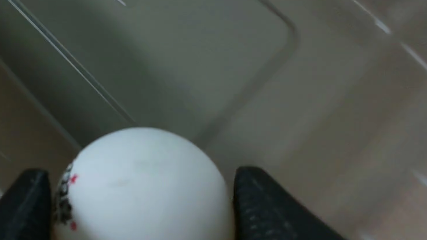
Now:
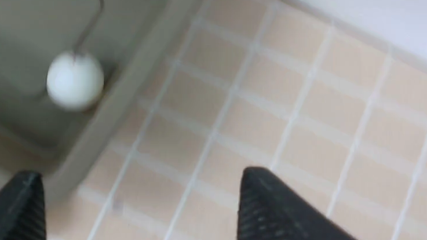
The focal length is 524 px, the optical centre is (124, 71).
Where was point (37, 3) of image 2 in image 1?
[202, 20]
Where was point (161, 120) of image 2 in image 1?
hidden
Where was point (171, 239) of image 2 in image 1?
out of view
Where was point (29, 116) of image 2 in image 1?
hidden
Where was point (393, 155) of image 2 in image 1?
out of view
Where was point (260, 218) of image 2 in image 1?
on the gripper
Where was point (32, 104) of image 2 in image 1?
hidden
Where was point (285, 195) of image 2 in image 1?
on the gripper
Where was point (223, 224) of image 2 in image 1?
out of view
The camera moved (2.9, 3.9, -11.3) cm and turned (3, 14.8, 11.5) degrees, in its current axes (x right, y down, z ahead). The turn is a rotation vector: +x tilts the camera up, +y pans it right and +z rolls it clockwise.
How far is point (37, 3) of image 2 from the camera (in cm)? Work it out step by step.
In image 1: (202, 20)
Lens distortion: small
Without the rotation = (202, 20) rotated by (-3, -14.8, -11.5) degrees = (58, 47)
Shift in y = 47 − 3 = 44 px
Pixels from centre = 47 − 71 = -24 px
Depth = (focal length × move down − pixels from centre × move ahead) / shift = (524 × 3.9 − (-24) × (-11.3)) / 44 = (2043.6 − 271.2) / 44 = 1772.4 / 44 = 40.3 cm
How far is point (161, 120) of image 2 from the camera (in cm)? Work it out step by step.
In image 1: hidden, so can't triangulate
Depth by eye ≈ 38.3 cm
